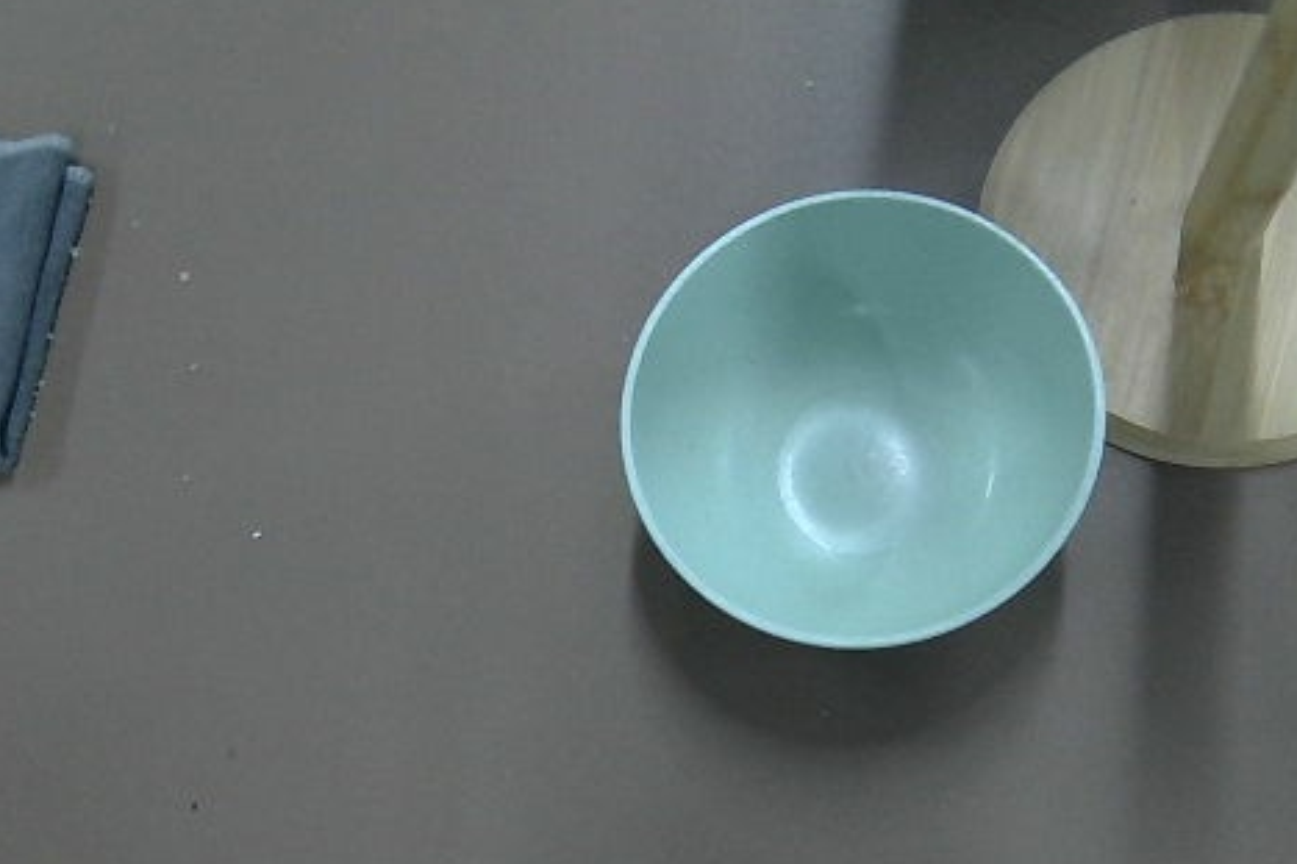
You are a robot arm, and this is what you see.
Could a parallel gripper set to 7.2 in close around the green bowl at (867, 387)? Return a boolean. True
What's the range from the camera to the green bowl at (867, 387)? Approximately 16.1 in.
